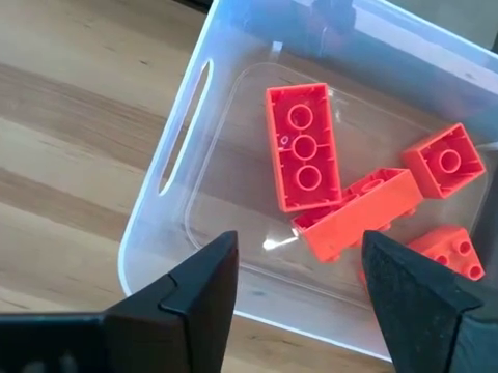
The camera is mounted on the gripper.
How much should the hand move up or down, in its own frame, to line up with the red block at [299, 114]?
3.0 centimetres up.

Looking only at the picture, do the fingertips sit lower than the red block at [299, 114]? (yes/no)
Yes.

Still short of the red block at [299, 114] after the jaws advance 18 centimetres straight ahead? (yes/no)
No.

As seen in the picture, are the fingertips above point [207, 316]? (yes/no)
Yes.

